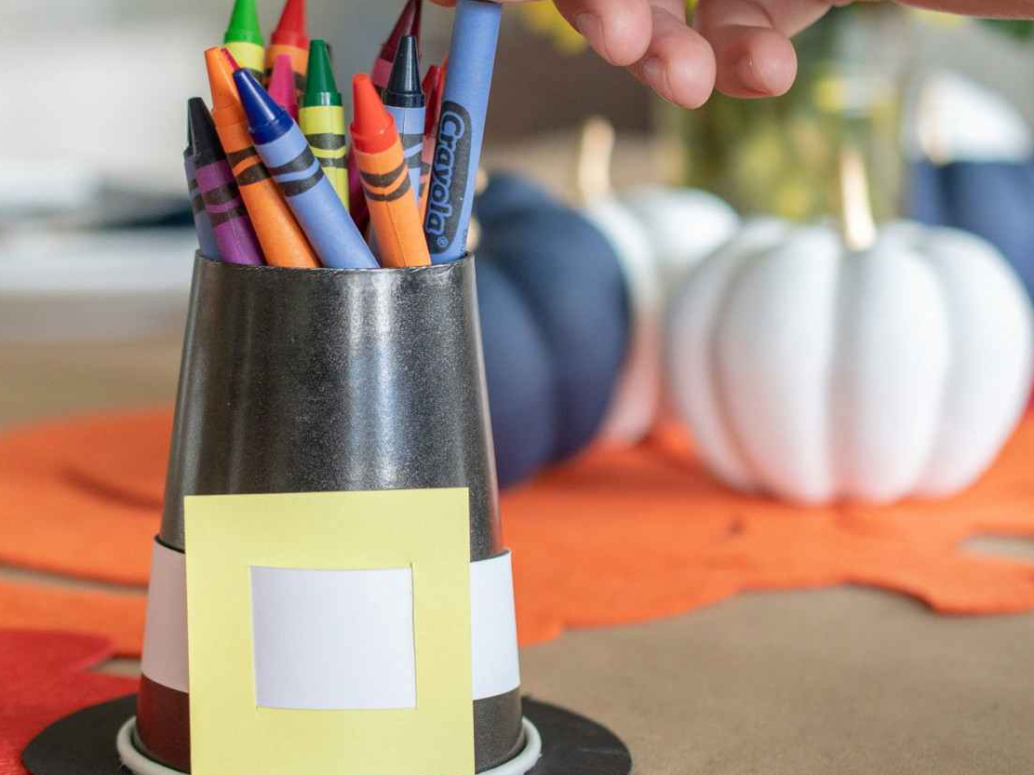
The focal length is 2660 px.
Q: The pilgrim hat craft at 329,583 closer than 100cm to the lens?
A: Yes
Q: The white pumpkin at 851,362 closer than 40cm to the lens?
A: No
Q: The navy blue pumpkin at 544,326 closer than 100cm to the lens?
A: Yes
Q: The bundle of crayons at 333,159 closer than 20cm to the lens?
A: No
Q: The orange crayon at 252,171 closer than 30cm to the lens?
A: No
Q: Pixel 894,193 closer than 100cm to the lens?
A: Yes
